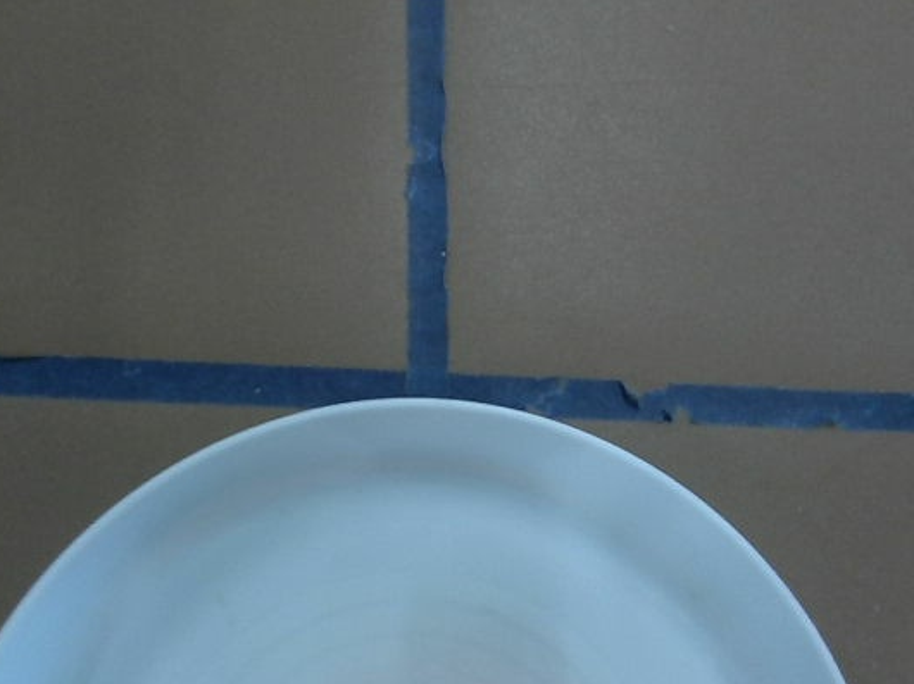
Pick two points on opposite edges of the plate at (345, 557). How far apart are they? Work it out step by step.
Actual size ≈ 15.8 cm
Edges: (16, 611), (802, 611)
Apparent size = 802 - 16 = 786 px
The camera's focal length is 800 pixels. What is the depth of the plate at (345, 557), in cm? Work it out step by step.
Depth = focal length · actual size / apparent size = 800 · 15.8 / 786 = 16.1 cm
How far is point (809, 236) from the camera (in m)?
0.201
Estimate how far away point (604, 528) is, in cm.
17.4
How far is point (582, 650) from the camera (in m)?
0.174
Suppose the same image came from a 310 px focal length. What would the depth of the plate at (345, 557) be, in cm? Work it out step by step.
Depth = focal length · actual size / apparent size = 310 · 15.8 / 786 = 6.2 cm
